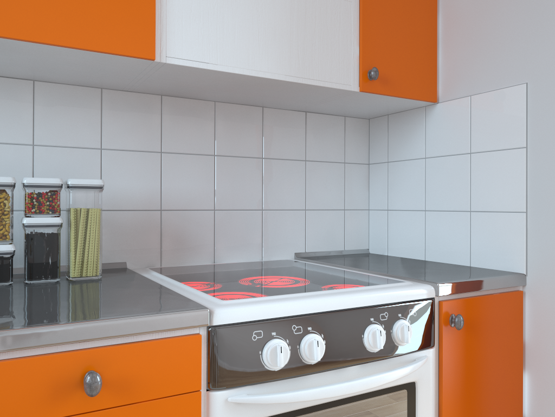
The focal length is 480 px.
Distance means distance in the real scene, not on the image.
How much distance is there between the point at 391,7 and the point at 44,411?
4.78ft

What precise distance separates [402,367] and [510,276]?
484 mm

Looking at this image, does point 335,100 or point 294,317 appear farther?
point 335,100

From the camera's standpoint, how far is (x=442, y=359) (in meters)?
1.22

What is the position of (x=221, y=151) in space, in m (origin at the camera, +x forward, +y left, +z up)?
(1.65, 0.14, 0.18)

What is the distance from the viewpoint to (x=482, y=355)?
4.24 feet

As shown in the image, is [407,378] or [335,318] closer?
[335,318]

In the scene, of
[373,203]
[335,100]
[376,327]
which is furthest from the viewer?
[373,203]

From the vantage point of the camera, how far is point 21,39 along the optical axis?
103 centimetres

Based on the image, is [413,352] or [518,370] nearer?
[413,352]

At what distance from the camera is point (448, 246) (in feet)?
5.31

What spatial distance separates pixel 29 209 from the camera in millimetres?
1177

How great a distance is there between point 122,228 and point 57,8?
0.66 metres

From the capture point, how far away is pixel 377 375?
1050 mm

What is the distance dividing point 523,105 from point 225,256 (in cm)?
103

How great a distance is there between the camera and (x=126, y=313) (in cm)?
86

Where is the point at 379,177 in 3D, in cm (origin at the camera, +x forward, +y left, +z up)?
(191, -46, 10)

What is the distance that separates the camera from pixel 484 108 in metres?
1.50

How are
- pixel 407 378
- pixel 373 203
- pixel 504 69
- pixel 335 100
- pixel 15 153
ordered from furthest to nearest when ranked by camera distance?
pixel 373 203
pixel 335 100
pixel 504 69
pixel 15 153
pixel 407 378

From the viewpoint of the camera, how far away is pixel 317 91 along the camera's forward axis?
4.92ft

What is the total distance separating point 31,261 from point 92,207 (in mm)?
196

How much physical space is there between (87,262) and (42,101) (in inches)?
19.7

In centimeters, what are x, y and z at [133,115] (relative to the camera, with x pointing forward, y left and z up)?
(151, 41, 27)
